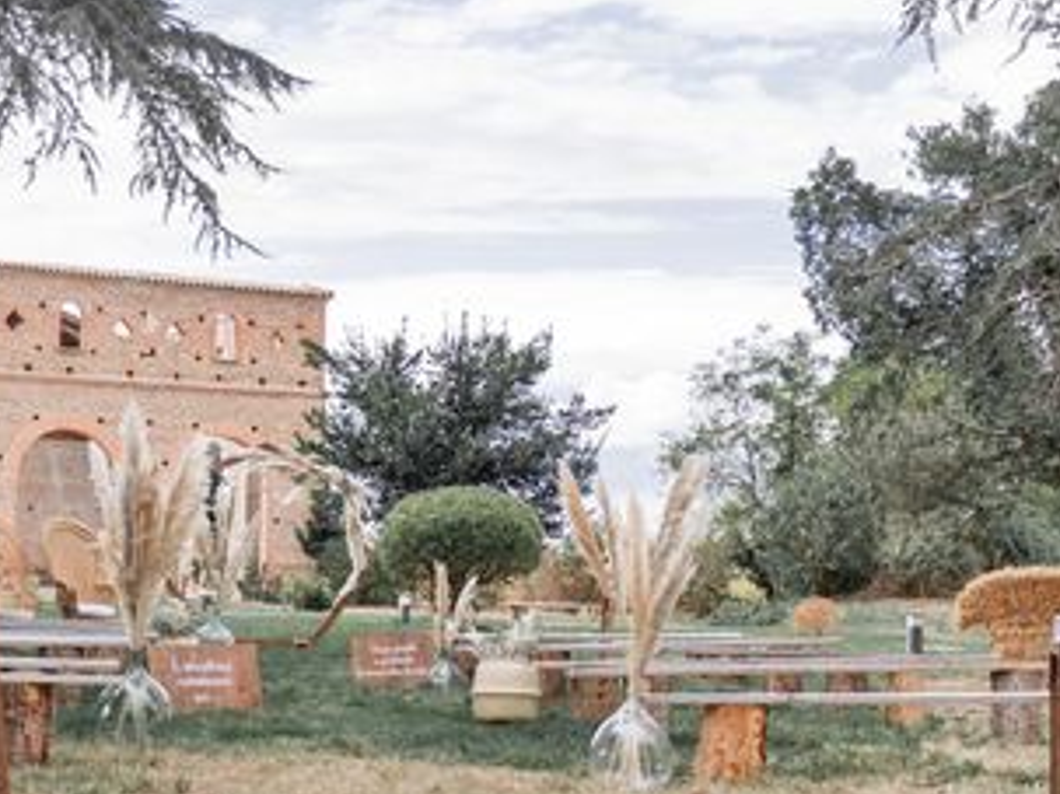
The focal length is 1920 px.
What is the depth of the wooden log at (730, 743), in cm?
745.7
